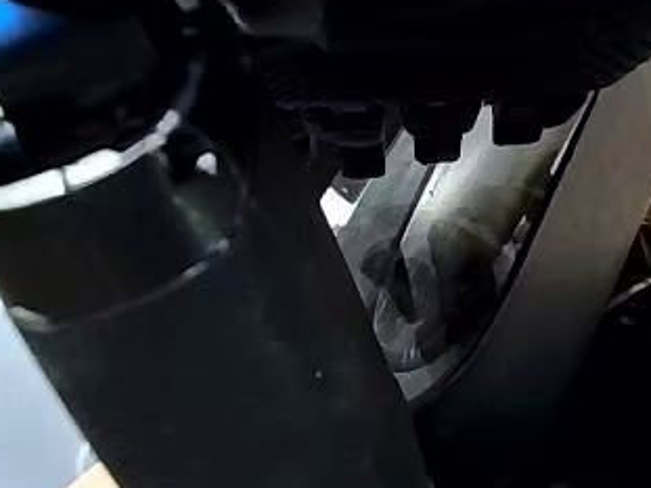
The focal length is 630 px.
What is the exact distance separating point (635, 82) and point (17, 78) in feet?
0.353

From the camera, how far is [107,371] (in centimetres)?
6.1

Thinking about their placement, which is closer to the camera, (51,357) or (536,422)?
(51,357)

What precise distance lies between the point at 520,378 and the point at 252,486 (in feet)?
0.205

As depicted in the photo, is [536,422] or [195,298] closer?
[195,298]

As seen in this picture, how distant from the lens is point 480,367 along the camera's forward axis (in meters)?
0.108

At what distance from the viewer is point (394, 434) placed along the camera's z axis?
0.245 ft

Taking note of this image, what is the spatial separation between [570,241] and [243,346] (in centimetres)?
7.7

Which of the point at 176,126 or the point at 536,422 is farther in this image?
the point at 536,422

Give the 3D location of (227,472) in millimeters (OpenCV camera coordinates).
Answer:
(-11, 25, 67)

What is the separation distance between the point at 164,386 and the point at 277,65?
3.3 centimetres

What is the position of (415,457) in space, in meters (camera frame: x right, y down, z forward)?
(0.012, 0.028, 0.079)

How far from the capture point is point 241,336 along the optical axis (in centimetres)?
6.2

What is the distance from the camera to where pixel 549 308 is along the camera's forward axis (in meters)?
0.115

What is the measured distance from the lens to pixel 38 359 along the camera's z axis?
0.202 ft

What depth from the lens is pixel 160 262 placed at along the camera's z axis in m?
0.057

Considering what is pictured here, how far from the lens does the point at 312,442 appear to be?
68mm

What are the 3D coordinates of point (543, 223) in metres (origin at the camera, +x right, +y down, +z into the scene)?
(0.040, -0.004, 0.114)

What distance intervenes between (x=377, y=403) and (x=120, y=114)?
0.040 metres

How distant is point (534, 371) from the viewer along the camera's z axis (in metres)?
0.114

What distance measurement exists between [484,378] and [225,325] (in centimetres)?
6.3
